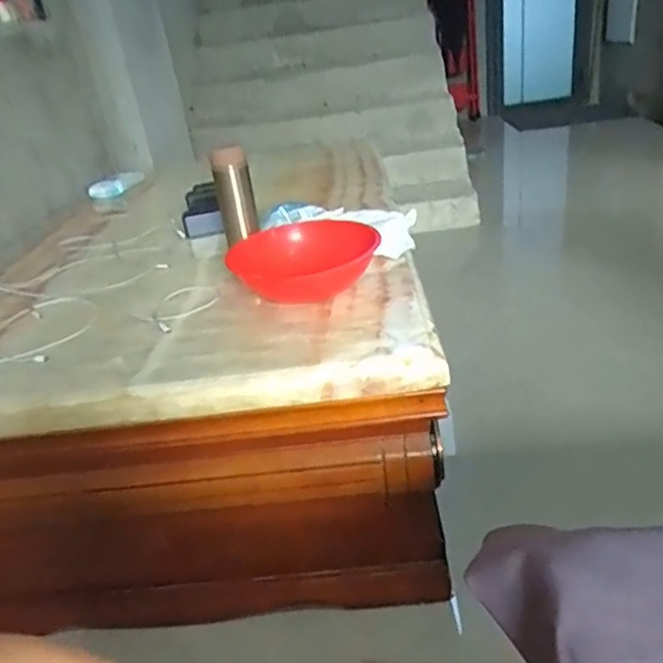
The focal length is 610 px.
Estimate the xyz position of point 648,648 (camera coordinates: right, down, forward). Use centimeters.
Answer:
(19.4, 19.4, 37.4)

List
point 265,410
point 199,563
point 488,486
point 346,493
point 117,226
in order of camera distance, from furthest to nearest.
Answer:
point 117,226 → point 488,486 → point 199,563 → point 346,493 → point 265,410

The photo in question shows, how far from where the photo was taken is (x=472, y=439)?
4.857ft

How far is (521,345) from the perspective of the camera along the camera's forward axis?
1.477 metres

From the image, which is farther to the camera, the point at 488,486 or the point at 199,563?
the point at 488,486

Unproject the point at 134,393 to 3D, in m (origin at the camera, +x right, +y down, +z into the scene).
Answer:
(-0.265, 0.084, 0.820)

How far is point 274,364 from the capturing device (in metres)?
0.850

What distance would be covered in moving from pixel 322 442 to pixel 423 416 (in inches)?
5.84

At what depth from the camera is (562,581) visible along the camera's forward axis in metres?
0.420

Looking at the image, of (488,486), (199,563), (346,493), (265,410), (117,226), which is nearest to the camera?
(265,410)

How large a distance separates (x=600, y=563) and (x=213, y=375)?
55.3cm

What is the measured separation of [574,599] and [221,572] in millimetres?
741

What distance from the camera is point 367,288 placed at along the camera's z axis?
103.6cm

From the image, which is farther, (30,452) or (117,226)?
(117,226)

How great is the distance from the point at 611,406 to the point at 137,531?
1.029 metres

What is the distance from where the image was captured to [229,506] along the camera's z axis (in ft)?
3.044

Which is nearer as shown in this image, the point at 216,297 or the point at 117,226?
the point at 216,297

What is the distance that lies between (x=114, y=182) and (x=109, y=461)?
54.80 inches

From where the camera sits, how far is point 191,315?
3.367 ft

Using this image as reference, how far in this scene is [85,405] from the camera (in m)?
0.835

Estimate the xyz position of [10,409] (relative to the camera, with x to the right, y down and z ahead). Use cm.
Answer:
(-45.4, 11.0, 86.2)

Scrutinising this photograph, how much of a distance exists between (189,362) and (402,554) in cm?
47.1

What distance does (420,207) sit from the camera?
2.896 m
